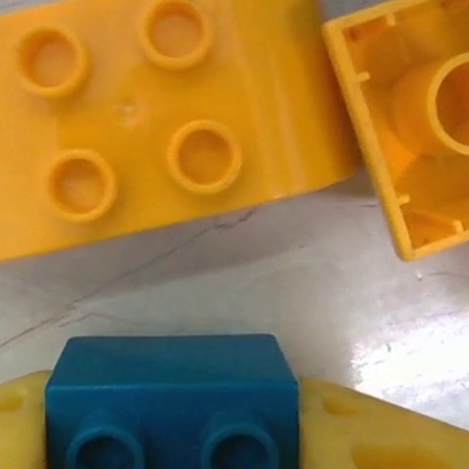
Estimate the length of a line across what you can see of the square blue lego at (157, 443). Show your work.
Physical size ≈ 3.0 cm
Endpoints: (47, 443), (298, 443)
Size in pixels = 298 - 47 = 251 px
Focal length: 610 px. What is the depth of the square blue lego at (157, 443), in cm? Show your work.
Depth = focal length * physical size / size in pixels = 610 * 3.0 / 251 = 7.3 cm
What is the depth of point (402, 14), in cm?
7.6
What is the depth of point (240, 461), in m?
0.07
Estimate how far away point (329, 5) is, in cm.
9.8
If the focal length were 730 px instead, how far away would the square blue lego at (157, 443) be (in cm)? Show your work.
Depth = focal length * physical size / size in pixels = 730 * 3.0 / 251 = 8.7 cm
